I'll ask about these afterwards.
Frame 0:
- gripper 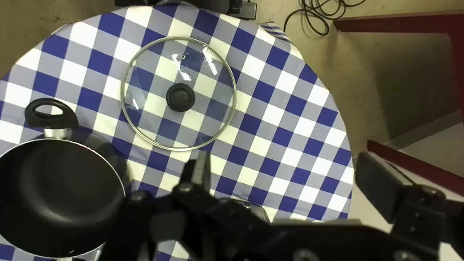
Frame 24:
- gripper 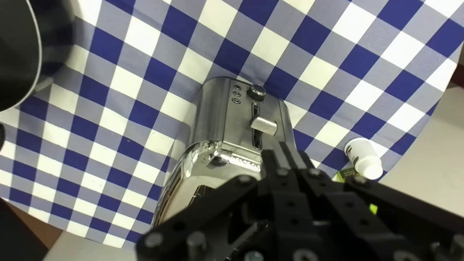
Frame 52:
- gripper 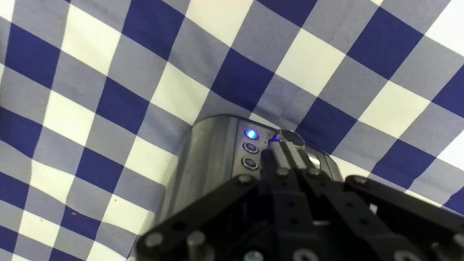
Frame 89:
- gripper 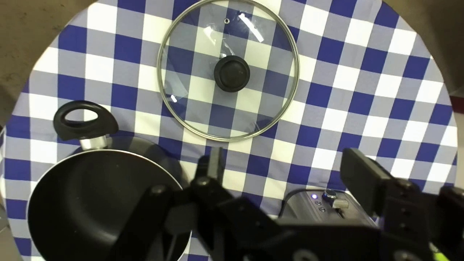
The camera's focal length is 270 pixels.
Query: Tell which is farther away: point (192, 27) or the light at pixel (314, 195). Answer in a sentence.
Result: Between point (192, 27) and the light at pixel (314, 195), the greater distance from the camera belongs to the light at pixel (314, 195).
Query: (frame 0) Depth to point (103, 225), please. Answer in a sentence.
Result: The camera sees point (103, 225) at a depth of 600 mm.
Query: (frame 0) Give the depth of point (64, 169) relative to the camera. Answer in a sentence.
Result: The camera sees point (64, 169) at a depth of 572 mm.
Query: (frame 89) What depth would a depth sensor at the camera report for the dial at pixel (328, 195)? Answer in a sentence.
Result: Along the camera's viewing axis, the dial at pixel (328, 195) is 501 mm out.
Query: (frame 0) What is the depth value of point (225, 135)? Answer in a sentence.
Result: The distance between the lens and point (225, 135) is 613 mm.
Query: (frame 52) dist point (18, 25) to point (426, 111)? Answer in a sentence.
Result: Between point (18, 25) and point (426, 111), the distance is 353 mm.
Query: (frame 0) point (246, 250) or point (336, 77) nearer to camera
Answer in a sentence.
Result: Between point (246, 250) and point (336, 77), the one that comes first in depth is point (246, 250).
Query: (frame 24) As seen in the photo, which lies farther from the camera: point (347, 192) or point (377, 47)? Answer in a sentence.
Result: Depth comparison of point (347, 192) and point (377, 47): the farther is point (377, 47).
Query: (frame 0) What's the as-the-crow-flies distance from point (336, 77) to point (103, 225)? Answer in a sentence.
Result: Point (103, 225) lies at a distance from point (336, 77) of about 1230 mm.
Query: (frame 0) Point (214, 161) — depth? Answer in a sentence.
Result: Point (214, 161) sits 626 mm from the camera.
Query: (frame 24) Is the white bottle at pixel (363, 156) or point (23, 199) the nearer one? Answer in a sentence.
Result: Looking at the white bottle at pixel (363, 156) and point (23, 199), what sits nearer the lens is the white bottle at pixel (363, 156).
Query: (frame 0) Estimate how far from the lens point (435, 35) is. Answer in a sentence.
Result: Along the camera's viewing axis, point (435, 35) is 1374 mm out.
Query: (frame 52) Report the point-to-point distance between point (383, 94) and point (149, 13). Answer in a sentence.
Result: As the crow flies, point (383, 94) to point (149, 13) is 205 mm.
